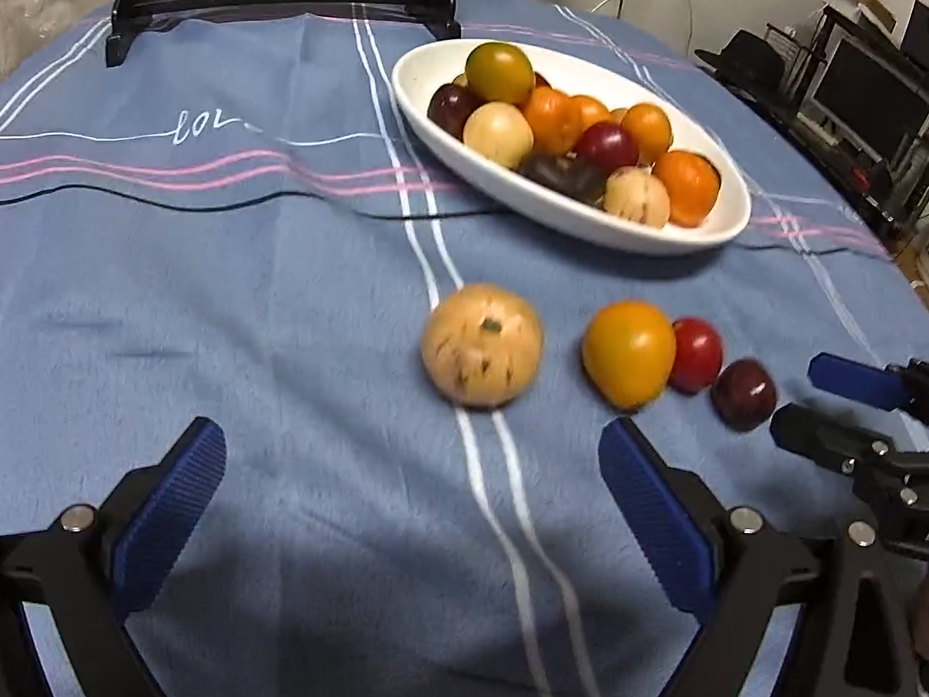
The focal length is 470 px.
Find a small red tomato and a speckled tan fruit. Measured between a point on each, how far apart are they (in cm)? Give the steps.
Small red tomato: pixel (699, 344), depth: about 16.9 cm
Speckled tan fruit: pixel (480, 348), depth: about 15.0 cm
Difference across the image: about 9.7 cm
Depth difference = 16.9 - 15.0 = 1.9 cm
Distance = sqrt(difference across the image^2 + depth difference^2) = sqrt(9.7^2 + 1.9^2) = 9.9 cm
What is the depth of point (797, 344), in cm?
20.8
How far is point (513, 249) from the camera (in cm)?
22.8
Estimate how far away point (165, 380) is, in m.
0.15
